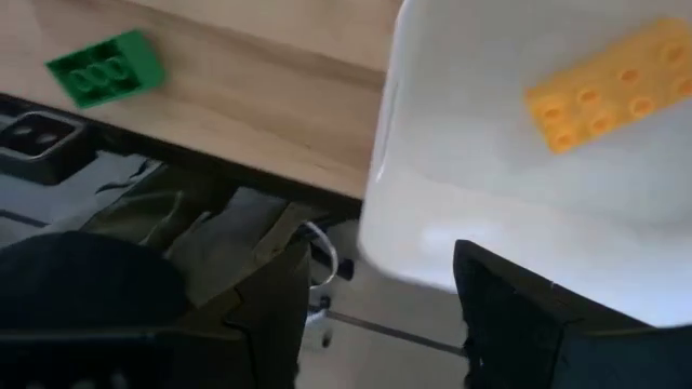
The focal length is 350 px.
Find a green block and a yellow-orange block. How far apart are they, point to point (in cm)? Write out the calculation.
Green block: at (106, 66), depth ≈ 20.7 cm
Yellow-orange block: at (611, 89), depth ≈ 17.5 cm
Offset across the image ≈ 27.8 cm
Depth offset = 20.7 - 17.5 = 3.2 cm
Distance = √(offset across the image² + depth offset²) = √(27.8² + 3.2²) = 28.0 cm
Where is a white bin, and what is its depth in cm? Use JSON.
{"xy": [508, 205], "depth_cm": 22.8}
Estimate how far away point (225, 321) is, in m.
0.060
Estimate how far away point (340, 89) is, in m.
0.208
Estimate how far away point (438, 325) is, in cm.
163.6
